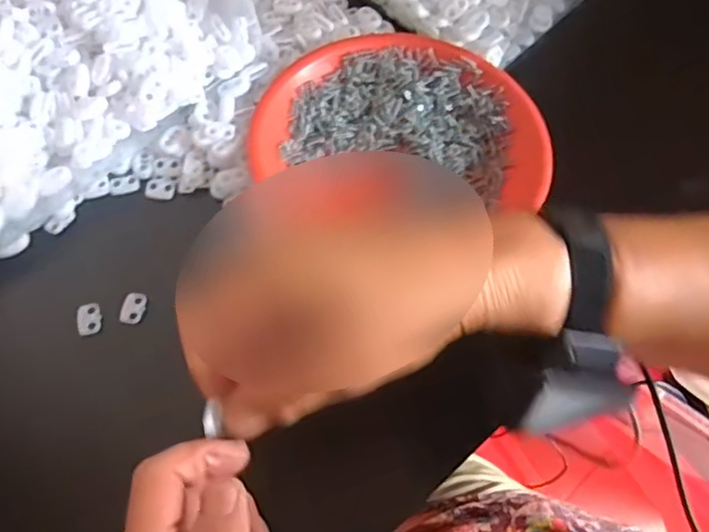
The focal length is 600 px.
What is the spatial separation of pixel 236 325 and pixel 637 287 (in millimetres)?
163

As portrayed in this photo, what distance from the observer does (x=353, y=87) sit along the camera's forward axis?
1.424 ft

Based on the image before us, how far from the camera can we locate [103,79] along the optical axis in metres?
0.40

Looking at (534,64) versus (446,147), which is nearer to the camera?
(446,147)

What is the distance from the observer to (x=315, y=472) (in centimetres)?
59.5

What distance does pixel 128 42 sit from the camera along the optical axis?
0.41 m

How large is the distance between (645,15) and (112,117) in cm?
54.6

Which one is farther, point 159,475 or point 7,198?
point 7,198

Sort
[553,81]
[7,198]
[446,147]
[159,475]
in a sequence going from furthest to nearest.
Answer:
[553,81]
[446,147]
[7,198]
[159,475]

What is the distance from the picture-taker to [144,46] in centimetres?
41.0

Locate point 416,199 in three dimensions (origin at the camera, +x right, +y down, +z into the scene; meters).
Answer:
(0.028, -0.030, 0.272)

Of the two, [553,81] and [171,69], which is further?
[553,81]

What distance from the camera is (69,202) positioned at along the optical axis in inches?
15.29

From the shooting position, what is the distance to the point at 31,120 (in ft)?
1.28

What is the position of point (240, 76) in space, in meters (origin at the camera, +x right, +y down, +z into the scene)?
(-0.080, -0.133, 0.423)

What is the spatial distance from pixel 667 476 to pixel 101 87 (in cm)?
64.2

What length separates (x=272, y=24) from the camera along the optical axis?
18.22 inches

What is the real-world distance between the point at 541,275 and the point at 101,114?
12.14 inches

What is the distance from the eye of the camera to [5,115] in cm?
38.9

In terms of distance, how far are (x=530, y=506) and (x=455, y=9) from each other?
1.220 feet

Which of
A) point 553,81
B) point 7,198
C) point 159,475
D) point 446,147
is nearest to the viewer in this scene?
point 159,475

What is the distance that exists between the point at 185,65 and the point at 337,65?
0.349 ft

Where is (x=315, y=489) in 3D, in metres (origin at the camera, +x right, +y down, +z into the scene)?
(-0.038, 0.218, 0.588)
